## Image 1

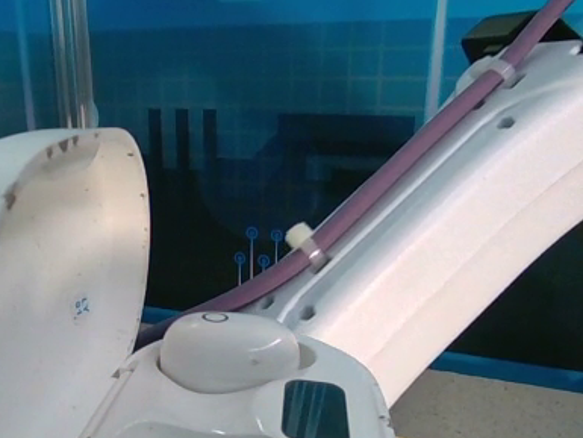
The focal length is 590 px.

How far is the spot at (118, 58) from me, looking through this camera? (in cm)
83.5

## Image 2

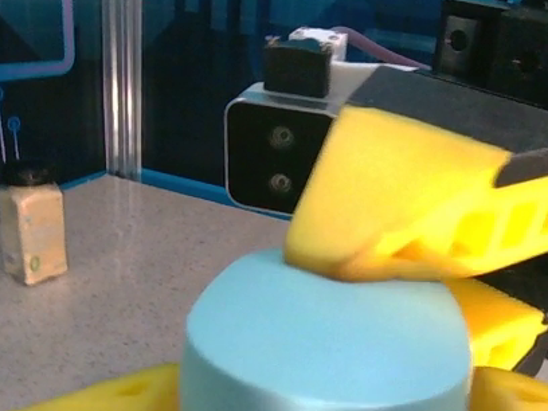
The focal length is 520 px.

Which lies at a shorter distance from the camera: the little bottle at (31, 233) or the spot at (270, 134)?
spot at (270, 134)

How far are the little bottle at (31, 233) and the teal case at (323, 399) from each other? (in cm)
46.5

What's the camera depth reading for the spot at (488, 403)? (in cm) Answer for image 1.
65.3

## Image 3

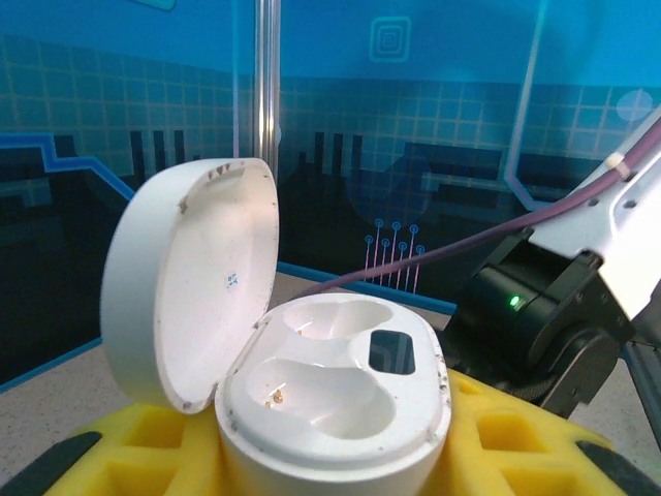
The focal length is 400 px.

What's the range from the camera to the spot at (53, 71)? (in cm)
49.8

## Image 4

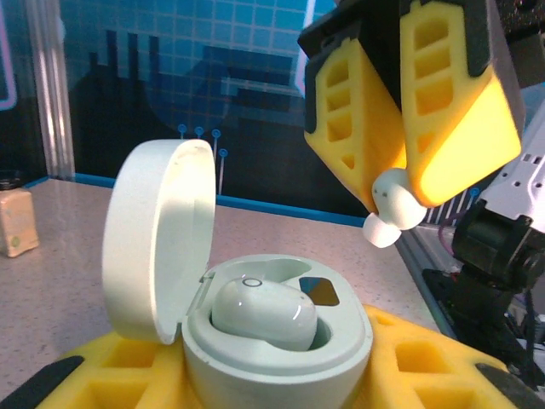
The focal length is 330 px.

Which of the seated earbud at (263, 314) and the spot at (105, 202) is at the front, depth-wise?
seated earbud at (263, 314)

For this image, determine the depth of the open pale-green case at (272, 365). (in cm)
5.3

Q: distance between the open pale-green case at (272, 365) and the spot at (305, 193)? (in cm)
67.6

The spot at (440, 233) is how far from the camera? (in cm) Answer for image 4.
66.4

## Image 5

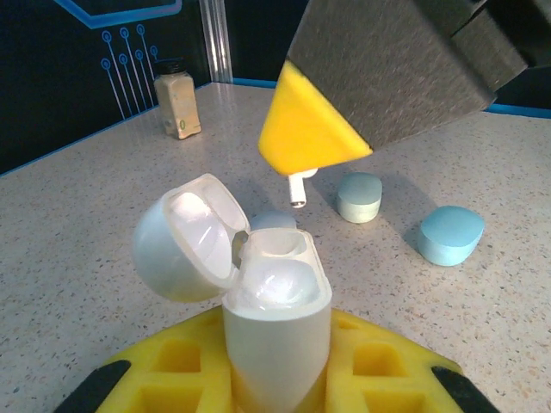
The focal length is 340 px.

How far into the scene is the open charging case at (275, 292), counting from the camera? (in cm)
6.4

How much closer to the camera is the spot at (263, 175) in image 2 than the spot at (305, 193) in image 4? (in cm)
53.6

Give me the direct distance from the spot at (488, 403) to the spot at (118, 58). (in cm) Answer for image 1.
65.5

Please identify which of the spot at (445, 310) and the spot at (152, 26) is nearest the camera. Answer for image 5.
spot at (445, 310)

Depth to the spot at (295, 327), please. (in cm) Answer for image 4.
6.1

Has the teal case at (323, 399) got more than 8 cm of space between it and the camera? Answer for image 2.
no

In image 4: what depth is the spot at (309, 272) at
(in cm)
9.1

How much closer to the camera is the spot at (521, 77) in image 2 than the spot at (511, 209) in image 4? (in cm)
23.3

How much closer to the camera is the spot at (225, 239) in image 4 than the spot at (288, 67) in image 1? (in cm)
22.9

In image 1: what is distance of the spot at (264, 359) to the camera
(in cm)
8.0

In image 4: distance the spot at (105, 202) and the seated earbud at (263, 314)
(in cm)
63.9

